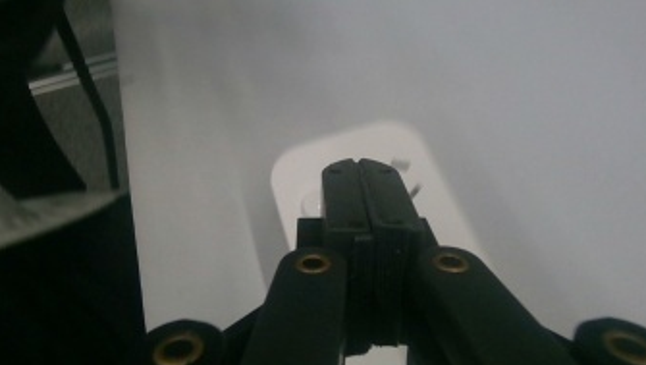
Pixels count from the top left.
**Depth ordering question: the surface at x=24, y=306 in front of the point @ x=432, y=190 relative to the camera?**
Nope

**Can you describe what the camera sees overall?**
A black gripper with brass-coloured rings at its joints reaches over a pale, plain surface. Under its tips is a white object with rounded corners, partly hidden by the fingers. The left side of the view is dark, with a bit of grey floor showing past the surface's edge.

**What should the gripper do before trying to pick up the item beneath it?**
It should open its fingers and line them up with the item's edges before closing gently.

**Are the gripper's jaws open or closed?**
The gripper's jaws are closed, with the two fingers pressed together.

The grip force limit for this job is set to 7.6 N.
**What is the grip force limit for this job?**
The grip force limit is 7.6 N.

